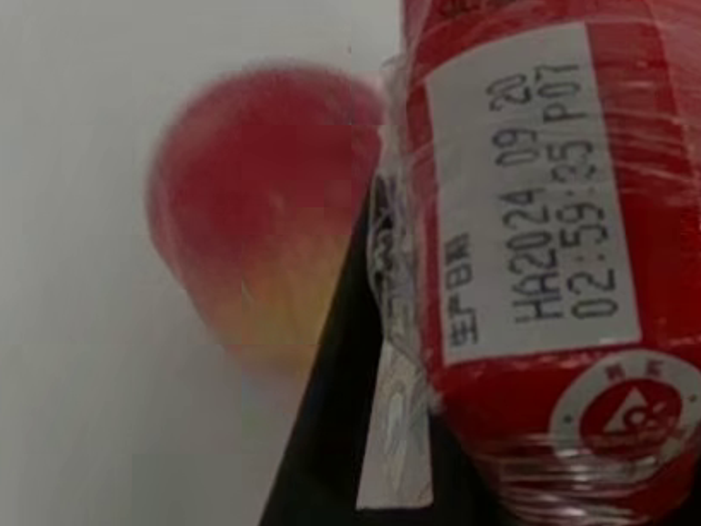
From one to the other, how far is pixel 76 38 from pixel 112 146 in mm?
53

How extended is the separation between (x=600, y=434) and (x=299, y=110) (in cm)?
18.3

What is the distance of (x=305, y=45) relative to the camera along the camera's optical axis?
14.08 inches

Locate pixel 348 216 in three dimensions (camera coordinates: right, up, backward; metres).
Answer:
(0.000, 0.011, -0.250)

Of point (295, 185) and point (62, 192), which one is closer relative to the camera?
point (295, 185)

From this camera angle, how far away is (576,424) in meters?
0.08

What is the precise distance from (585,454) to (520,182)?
0.82 inches

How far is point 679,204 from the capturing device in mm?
74

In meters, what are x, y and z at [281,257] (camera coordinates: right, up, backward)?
(-0.014, 0.001, -0.249)

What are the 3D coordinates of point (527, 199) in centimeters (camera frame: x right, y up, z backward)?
(1.2, 0.4, -7.6)

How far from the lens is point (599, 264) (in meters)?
0.07

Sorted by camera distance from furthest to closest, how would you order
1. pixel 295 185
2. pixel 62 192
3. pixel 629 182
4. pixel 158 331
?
pixel 62 192 > pixel 158 331 > pixel 295 185 > pixel 629 182

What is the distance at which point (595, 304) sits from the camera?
7.2 centimetres

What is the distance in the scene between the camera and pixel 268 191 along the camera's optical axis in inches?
9.70

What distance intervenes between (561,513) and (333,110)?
17.7 centimetres

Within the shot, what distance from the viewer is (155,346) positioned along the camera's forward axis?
0.32 meters

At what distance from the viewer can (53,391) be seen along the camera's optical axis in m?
0.32

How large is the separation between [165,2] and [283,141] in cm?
15.6

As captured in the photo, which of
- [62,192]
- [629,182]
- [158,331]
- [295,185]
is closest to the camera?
[629,182]

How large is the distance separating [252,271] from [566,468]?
0.17m

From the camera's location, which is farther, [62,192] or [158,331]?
[62,192]

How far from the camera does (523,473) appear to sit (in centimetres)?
8.4
